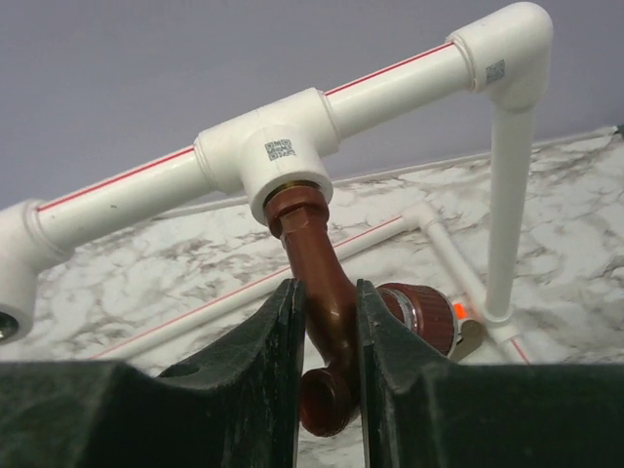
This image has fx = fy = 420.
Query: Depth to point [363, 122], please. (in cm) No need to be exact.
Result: 20 centimeters.
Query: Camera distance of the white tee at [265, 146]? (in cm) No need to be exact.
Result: 18 centimeters.
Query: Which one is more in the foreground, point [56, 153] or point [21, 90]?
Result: Point [21, 90].
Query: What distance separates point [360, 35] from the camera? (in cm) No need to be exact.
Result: 52 centimeters.
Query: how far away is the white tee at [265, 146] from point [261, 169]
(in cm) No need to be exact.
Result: 1 centimeter.
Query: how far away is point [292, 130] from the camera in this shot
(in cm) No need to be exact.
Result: 19 centimeters.
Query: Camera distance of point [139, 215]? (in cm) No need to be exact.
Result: 20 centimeters.
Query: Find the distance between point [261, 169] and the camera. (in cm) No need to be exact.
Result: 18 centimeters.
